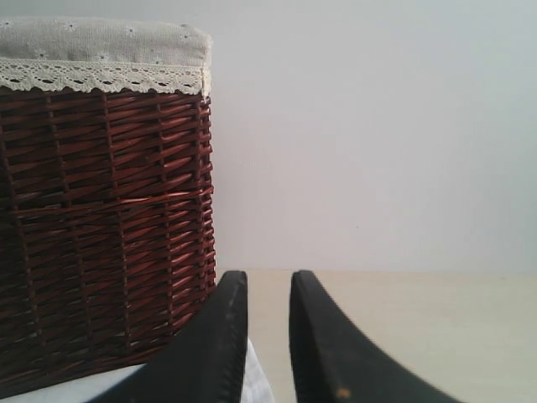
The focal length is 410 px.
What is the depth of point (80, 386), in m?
0.368
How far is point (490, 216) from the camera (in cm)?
61.5
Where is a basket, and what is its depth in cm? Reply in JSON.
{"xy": [106, 241], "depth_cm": 34.9}
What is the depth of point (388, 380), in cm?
6.7
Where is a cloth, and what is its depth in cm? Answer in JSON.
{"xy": [49, 54], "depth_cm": 29.8}
